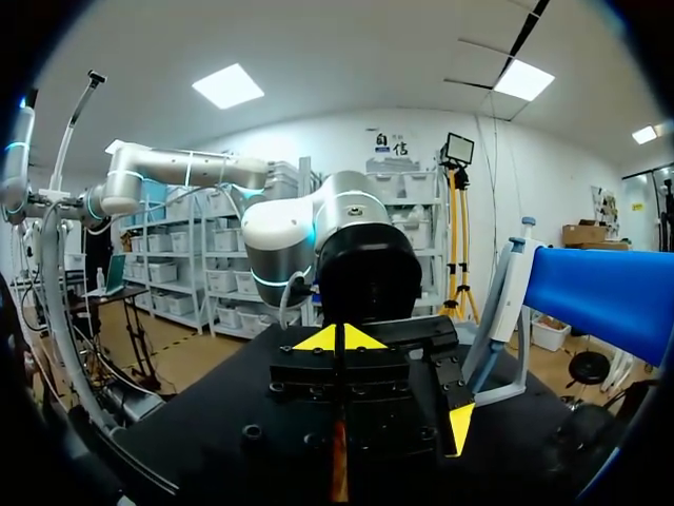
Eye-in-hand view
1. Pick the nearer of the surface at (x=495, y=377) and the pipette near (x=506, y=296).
The pipette near (x=506, y=296)
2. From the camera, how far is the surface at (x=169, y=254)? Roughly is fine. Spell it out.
Two hundred fourteen centimetres
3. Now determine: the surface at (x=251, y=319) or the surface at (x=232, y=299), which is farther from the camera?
The surface at (x=232, y=299)
